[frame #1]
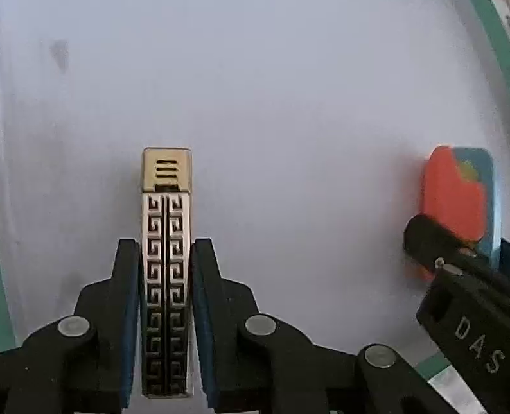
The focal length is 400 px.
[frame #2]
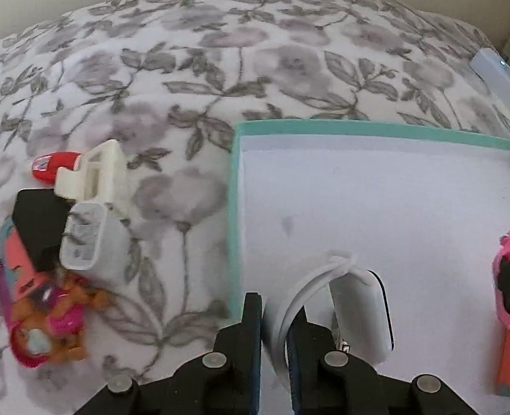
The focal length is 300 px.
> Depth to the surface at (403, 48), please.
Roughly 0.29 m.
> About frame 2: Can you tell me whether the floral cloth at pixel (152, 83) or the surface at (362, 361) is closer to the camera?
The surface at (362, 361).
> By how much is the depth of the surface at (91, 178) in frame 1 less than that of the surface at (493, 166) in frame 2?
0.08 m.
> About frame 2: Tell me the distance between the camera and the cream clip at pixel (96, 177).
Roughly 0.19 m.
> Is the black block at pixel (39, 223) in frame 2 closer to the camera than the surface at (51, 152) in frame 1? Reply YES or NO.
NO.
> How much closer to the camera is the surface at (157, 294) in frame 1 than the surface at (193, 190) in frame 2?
0.10 m.
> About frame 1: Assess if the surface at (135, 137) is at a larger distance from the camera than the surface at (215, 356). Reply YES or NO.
YES.
